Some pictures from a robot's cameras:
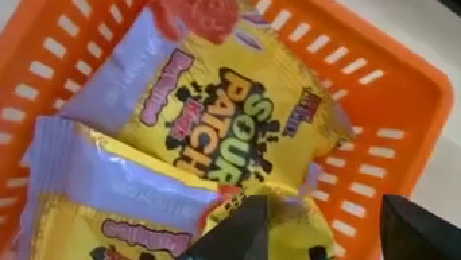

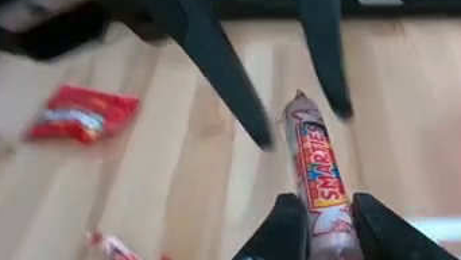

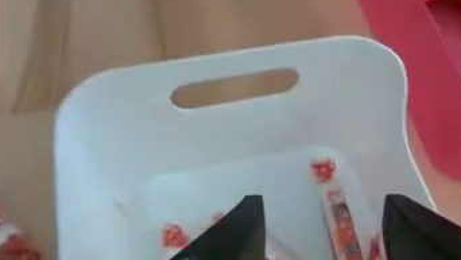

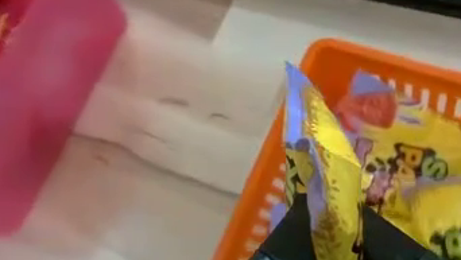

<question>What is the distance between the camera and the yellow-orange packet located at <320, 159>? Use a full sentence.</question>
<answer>The range from the camera to the yellow-orange packet located at <320, 159> is 8.8 cm.</answer>
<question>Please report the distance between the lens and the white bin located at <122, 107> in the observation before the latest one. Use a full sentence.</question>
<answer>The distance from the camera to the white bin located at <122, 107> in the observation before the latest one is 18.8 cm.</answer>
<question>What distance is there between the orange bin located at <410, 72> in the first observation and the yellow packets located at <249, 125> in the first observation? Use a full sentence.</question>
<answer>Going straight from the orange bin located at <410, 72> in the first observation to the yellow packets located at <249, 125> in the first observation covers 5.4 cm.</answer>
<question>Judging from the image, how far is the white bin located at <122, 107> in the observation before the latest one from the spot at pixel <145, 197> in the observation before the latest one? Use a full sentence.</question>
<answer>From the white bin located at <122, 107> in the observation before the latest one to the spot at pixel <145, 197> in the observation before the latest one it is 6.0 cm.</answer>
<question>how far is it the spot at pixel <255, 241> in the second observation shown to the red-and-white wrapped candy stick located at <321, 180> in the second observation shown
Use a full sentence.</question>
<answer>The Euclidean distance from the spot at pixel <255, 241> in the second observation shown to the red-and-white wrapped candy stick located at <321, 180> in the second observation shown measures 3.5 cm.</answer>
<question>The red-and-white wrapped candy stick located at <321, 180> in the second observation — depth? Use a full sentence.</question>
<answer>The distance from the camera to the red-and-white wrapped candy stick located at <321, 180> in the second observation is 10.7 cm.</answer>
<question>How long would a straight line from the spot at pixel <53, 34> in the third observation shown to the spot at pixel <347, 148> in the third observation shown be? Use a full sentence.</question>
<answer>As the crow flies, the spot at pixel <53, 34> in the third observation shown to the spot at pixel <347, 148> in the third observation shown is 19.9 cm.</answer>
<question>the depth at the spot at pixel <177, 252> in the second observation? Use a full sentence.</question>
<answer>The z-distance from the camera to the spot at pixel <177, 252> in the second observation is 29.2 cm.</answer>
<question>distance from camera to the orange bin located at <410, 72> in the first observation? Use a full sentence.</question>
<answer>The orange bin located at <410, 72> in the first observation lies at roughly 12.6 cm from the camera.</answer>
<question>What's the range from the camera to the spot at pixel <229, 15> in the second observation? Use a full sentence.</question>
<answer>The distance between the lens and the spot at pixel <229, 15> in the second observation is 51.1 cm.</answer>
